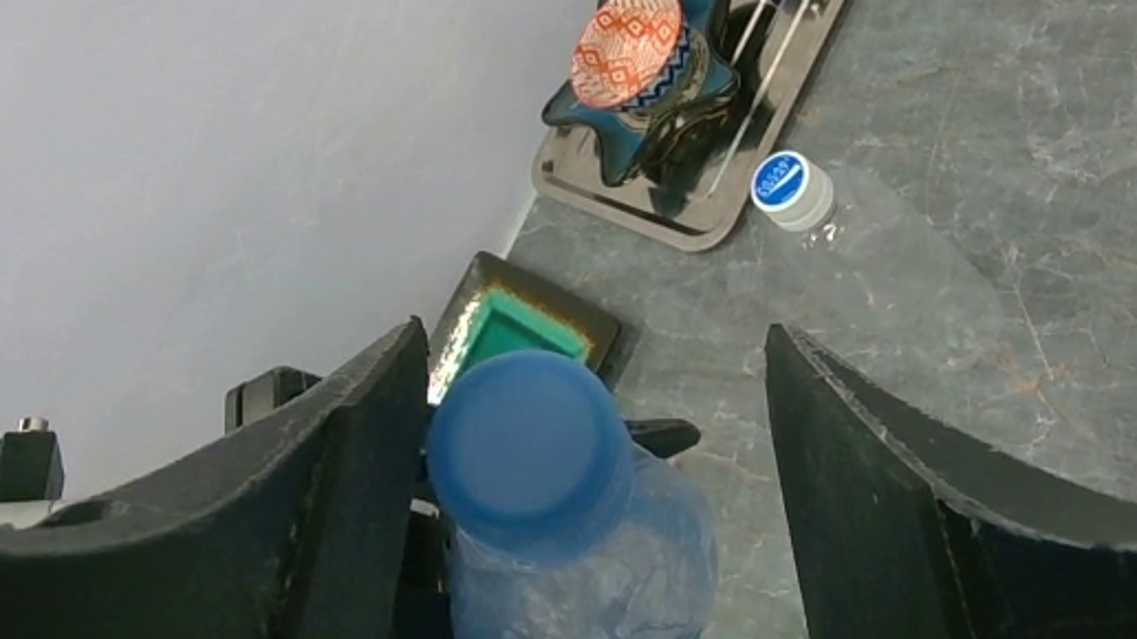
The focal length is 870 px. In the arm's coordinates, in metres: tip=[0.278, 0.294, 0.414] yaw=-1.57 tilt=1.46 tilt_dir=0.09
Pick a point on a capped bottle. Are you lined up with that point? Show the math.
Capped bottle: at (794, 188)
Spot straight below the gripper: (1126, 610)
Error right in the image: about -0.040 m
Error up in the image: about 0.148 m
Image right, in the arm's axes = (cos(yaw), sin(yaw)) = (cos(-1.57), sin(-1.57)) = (0.001, -1.000)
Image up, in the arm's axes = (-sin(yaw), cos(yaw)) = (1.000, 0.001)
Move = error right * image right + error up * image up = -0.040 * (0.001, -1.000) + 0.148 * (1.000, 0.001) = (0.148, 0.040) m
Target = tip + move = (0.278, 0.294) + (0.148, 0.040) = (0.426, 0.334) m
Distance to move = sqrt(0.148^2 + 0.040^2) = 0.153 m
Lined up (within 0.02 m)? 0.153 >= 0.02, so no
